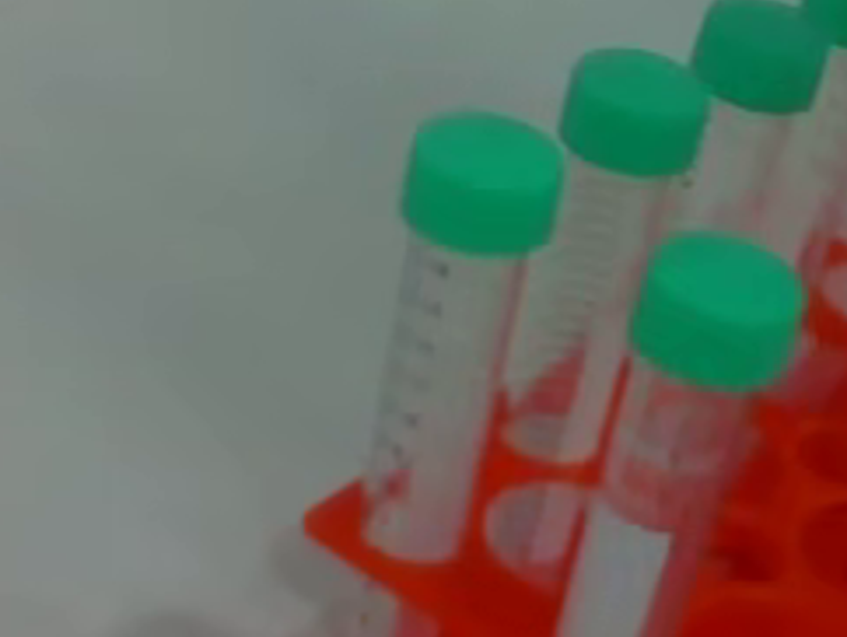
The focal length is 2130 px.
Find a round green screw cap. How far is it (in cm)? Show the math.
Location: (719, 299)
Edges: (643, 293), (796, 332)
Size in the image = sqrt((796 - 643)**2 + (332 - 293)**2) = 158 px
True size ~ 1.9 cm
Distance from the camera = focal length * true size / size in the image = 2130 * 1.9 / 158 = 25.6 cm
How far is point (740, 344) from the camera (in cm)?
25.3
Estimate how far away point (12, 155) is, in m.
0.45
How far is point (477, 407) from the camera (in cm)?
28.6
